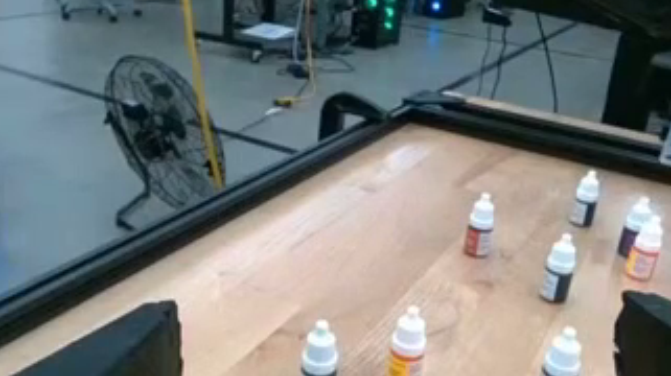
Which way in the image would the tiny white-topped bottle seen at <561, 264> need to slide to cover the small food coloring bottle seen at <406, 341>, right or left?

left

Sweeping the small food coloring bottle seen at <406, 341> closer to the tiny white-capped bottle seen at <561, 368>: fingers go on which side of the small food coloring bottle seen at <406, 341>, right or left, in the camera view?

left

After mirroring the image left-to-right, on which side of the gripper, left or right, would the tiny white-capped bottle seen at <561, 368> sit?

left

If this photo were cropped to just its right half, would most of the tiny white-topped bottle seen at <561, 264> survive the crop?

yes

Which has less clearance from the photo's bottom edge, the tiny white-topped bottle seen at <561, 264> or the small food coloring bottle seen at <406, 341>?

the small food coloring bottle

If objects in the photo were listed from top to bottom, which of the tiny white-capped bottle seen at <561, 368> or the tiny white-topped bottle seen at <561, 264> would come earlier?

the tiny white-topped bottle

